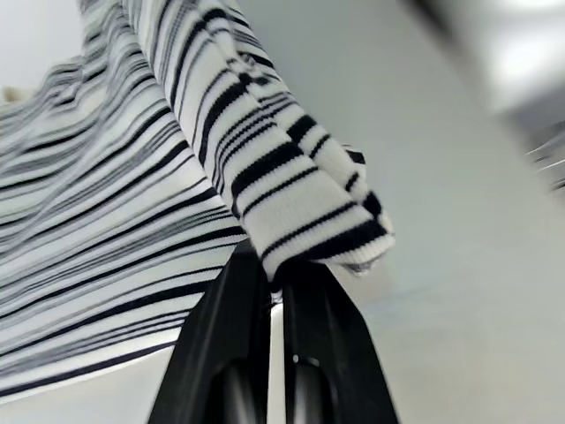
[request] Relative to the camera, is the spot at (273, 215) nearer than the spot at (87, 289)?
[A] Yes
[B] No
[reply] A
[request] Give me the range from the camera to the spot at (52, 251).
[A] 64 centimeters
[B] 136 centimeters
[C] 14 centimeters
[D] 30 centimeters
[reply] C
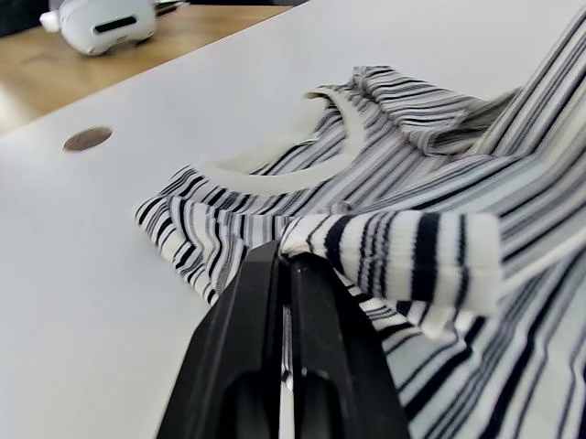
[request] Relative to the camera, is the spot at (545, 292) nearer than the cream collar @ (274, 174)?
[A] Yes
[B] No
[reply] A
[request] Give me the range from the camera to the spot at (228, 298).
[A] 3 centimeters
[B] 6 centimeters
[reply] B
